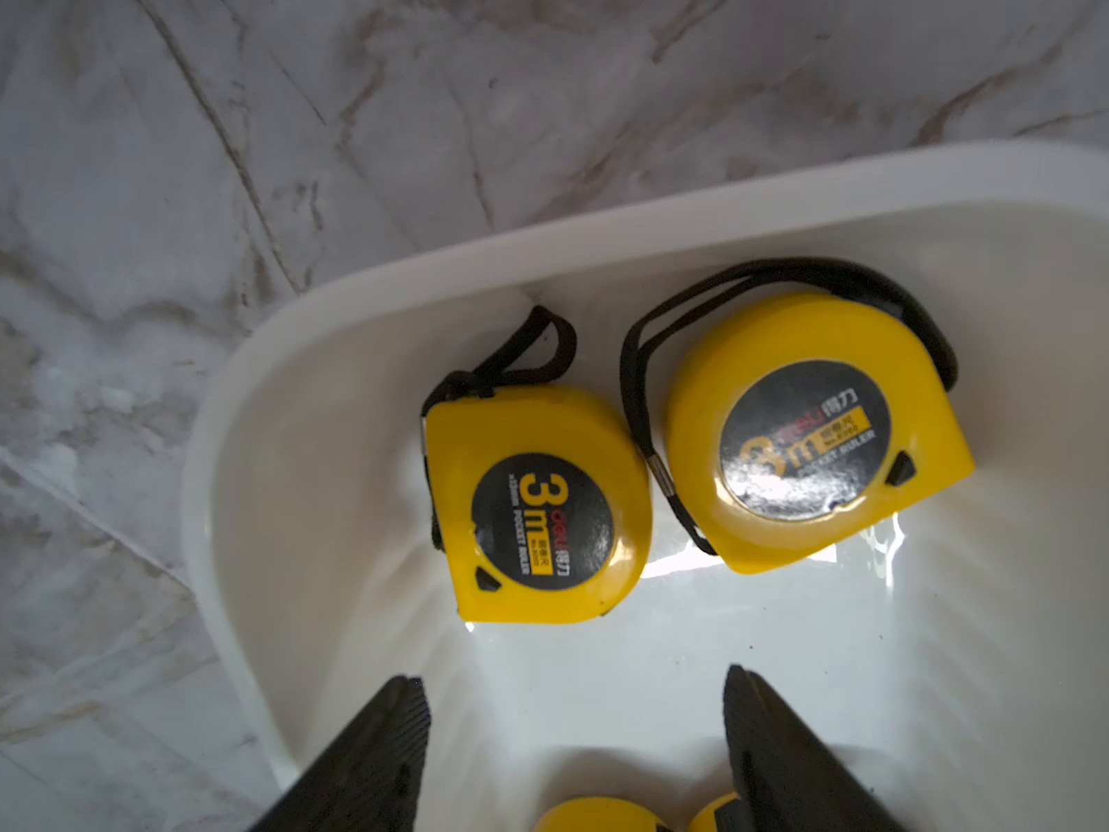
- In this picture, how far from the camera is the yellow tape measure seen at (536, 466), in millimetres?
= 107
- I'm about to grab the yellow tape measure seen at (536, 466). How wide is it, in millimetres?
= 51
